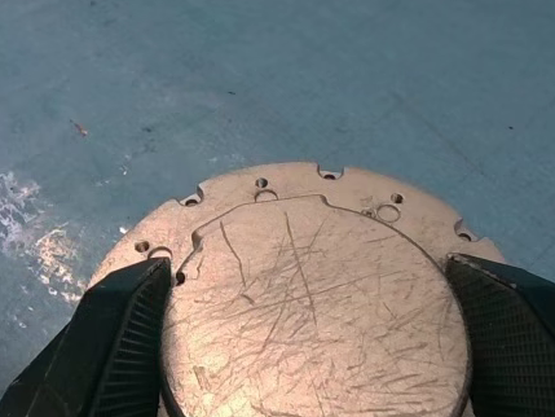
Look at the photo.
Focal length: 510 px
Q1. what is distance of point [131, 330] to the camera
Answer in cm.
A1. 7.8

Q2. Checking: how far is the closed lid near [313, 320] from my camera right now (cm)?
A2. 9.3

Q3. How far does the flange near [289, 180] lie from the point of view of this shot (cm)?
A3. 12.1

